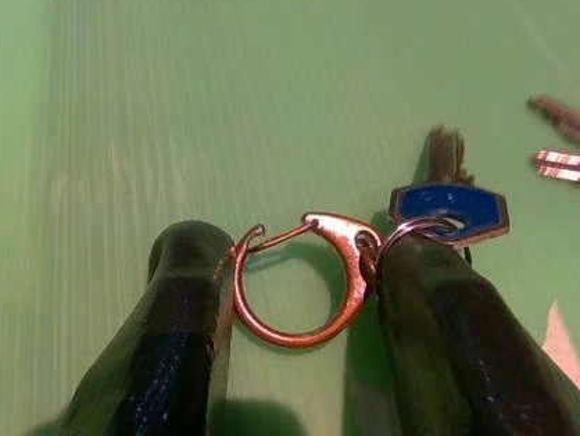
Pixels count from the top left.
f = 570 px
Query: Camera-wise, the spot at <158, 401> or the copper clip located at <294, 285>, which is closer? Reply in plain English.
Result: When the spot at <158, 401> and the copper clip located at <294, 285> are compared by distance to the camera, the closer is the spot at <158, 401>.
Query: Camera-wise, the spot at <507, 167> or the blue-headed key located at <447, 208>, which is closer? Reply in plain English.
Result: When the spot at <507, 167> and the blue-headed key located at <447, 208> are compared by distance to the camera, the closer is the blue-headed key located at <447, 208>.
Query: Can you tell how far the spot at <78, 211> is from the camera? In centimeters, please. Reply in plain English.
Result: The spot at <78, 211> sits 12.8 centimeters from the camera.
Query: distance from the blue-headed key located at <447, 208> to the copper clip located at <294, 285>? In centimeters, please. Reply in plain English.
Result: From the blue-headed key located at <447, 208> to the copper clip located at <294, 285> it is 3.5 centimeters.
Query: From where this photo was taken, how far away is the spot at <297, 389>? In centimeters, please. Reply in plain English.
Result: The spot at <297, 389> is at a depth of 10.7 centimeters.
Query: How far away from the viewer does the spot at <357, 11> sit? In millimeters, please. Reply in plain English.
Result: The camera is separated from the spot at <357, 11> by 183 millimeters.
